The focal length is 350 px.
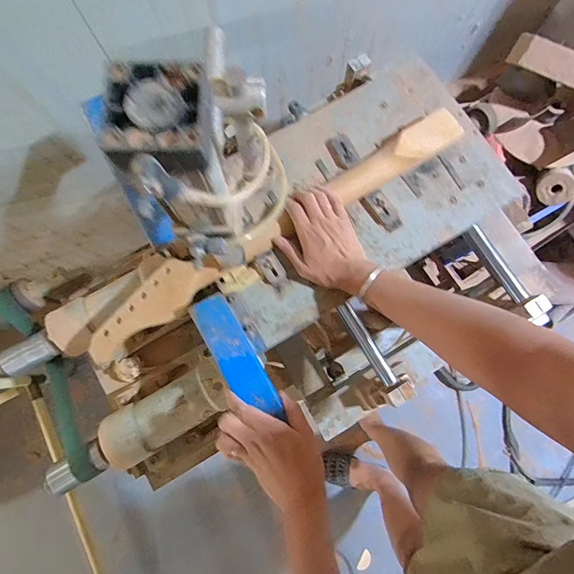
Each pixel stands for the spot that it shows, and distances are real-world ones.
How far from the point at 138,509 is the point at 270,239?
1165 mm

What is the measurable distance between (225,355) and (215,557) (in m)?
1.124

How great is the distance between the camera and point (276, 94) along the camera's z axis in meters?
0.832

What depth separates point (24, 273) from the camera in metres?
1.078

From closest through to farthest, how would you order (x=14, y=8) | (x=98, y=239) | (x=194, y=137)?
(x=194, y=137)
(x=14, y=8)
(x=98, y=239)

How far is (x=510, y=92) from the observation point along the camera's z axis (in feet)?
3.038

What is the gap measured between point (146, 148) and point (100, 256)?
1098mm

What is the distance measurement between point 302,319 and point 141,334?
0.300m

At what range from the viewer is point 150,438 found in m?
0.523

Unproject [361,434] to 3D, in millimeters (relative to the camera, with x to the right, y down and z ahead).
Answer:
(262, 520, 1238)

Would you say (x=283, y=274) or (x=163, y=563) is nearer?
(x=283, y=274)

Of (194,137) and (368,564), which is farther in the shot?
(368,564)

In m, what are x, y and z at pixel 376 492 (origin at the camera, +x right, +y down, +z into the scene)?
(0.306, 0.699, 1.194)

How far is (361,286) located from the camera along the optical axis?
0.489 meters

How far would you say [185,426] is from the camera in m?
0.534

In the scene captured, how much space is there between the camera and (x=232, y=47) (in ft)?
2.152

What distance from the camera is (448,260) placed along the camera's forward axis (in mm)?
1102

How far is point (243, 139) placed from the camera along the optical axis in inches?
18.62

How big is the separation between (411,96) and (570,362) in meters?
0.489

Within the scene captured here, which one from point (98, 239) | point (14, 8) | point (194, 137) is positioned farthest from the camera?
point (98, 239)

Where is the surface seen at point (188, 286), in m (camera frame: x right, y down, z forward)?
(-0.143, 0.000, 0.509)

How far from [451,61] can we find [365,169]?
0.773 metres

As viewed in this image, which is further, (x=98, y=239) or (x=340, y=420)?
(x=98, y=239)
